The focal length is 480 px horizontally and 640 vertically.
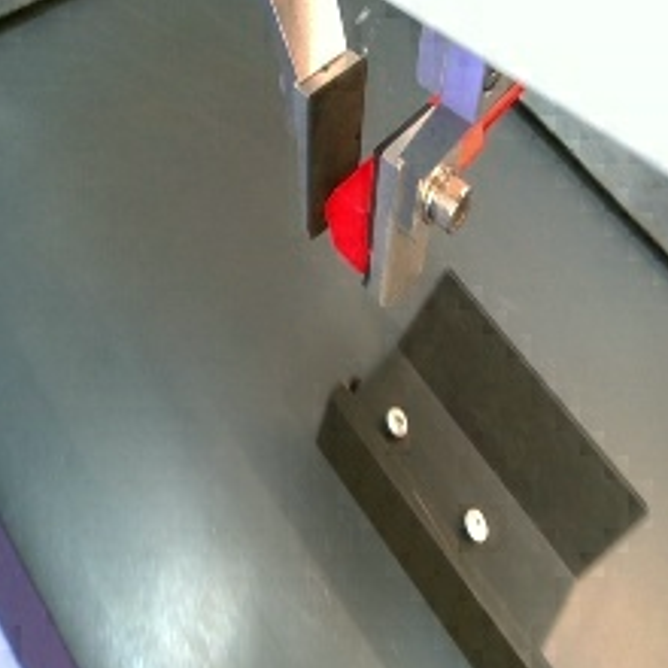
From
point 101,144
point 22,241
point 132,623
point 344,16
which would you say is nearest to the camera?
point 132,623

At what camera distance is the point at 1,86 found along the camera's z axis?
0.275 meters

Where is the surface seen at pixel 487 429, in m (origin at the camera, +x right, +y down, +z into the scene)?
(0.075, 0.035, 0.233)

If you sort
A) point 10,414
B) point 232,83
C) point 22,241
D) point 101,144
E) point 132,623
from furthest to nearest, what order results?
point 232,83, point 101,144, point 22,241, point 10,414, point 132,623

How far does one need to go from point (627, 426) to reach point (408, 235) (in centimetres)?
20.6

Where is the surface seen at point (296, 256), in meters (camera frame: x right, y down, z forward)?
(-0.021, -0.032, 0.267)

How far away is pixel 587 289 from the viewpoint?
29.2 centimetres

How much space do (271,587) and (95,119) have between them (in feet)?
0.731

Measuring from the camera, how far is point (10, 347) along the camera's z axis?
0.731ft

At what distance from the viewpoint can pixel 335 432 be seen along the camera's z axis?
20.3 centimetres

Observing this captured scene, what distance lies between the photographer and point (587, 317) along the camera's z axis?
285mm

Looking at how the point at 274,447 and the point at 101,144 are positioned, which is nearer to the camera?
the point at 274,447

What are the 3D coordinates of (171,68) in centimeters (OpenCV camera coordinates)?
(-10.4, -12.7, 30.1)

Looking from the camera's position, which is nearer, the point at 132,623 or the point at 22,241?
the point at 132,623

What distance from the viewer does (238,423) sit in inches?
8.99

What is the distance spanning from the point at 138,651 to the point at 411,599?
11.7cm

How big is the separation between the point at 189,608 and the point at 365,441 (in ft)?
0.303

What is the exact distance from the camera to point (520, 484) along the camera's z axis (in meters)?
0.228

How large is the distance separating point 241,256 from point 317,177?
12.3cm

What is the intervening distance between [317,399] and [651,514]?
180 mm

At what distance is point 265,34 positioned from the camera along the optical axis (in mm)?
324

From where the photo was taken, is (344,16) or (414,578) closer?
(414,578)

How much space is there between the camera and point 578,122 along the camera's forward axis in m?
0.322
